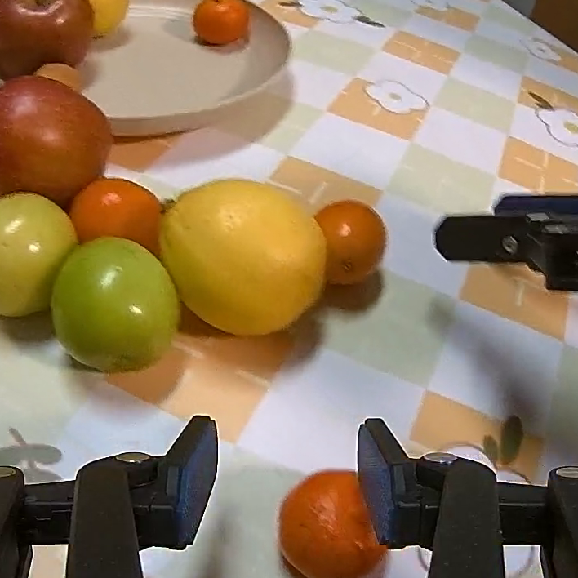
Query: Using screen coordinates where y increases downward, is the dy needed to move a cursor from the lone orange seen at (326,532) to the mandarin seen at (221,18) positive or negative?
Result: negative
Query: If the robot grabbed at the view's centre and missed the red apple, which way should the next attempt move, right or left?
Result: left
Query: A shout from the camera bounces off each object. Which of the lone orange seen at (326,532) or the red apple sends its echo back slower?
Result: the red apple
Query: Viewing this image upside down (turned, not mirrored), which side of the red apple is the lone orange seen at (326,532) on, right or left?
Result: left
Query: To list the lone orange seen at (326,532) ahead of the mandarin seen at (221,18) when naming things across the image from one edge to the other, which edge, right or left, do you begin at?
Result: right
